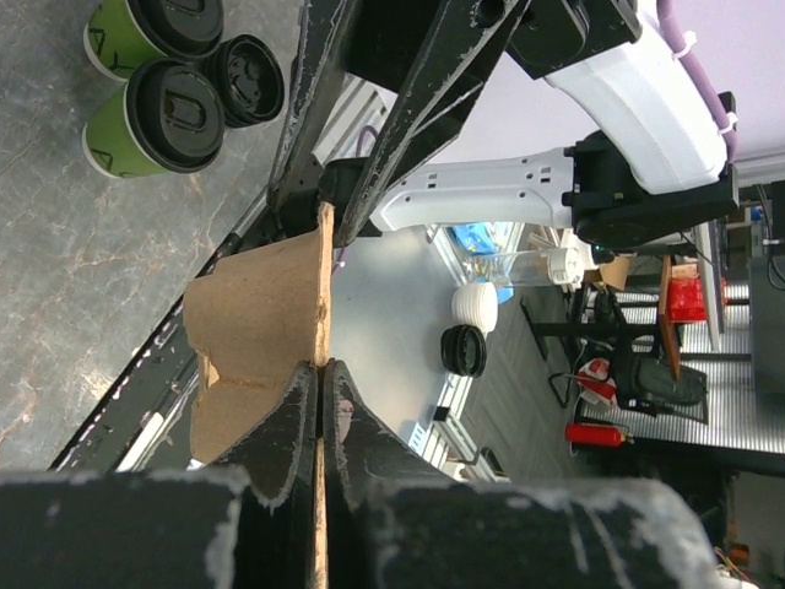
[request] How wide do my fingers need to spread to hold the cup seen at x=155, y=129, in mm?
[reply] roughly 83mm
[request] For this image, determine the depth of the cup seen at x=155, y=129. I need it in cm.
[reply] The cup seen at x=155, y=129 sits about 39.8cm away.
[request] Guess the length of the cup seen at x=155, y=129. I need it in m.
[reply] Roughly 0.119m.
